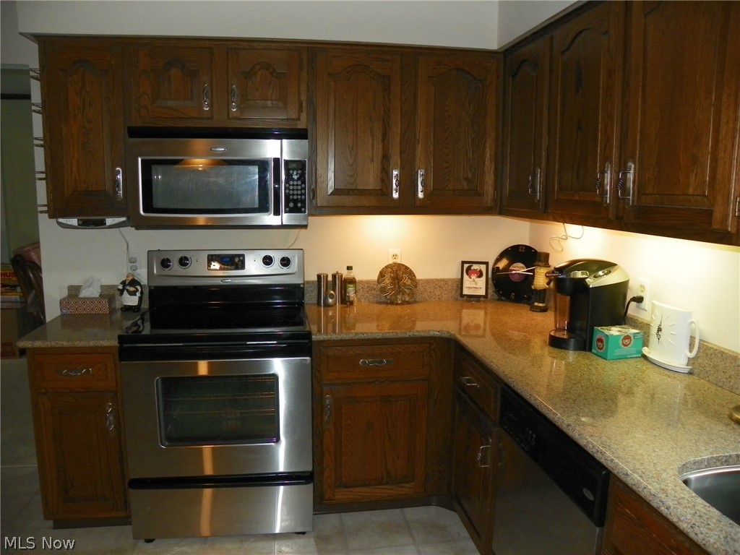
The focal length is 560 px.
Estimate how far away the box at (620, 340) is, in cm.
207.2
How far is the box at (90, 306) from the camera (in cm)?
275.9
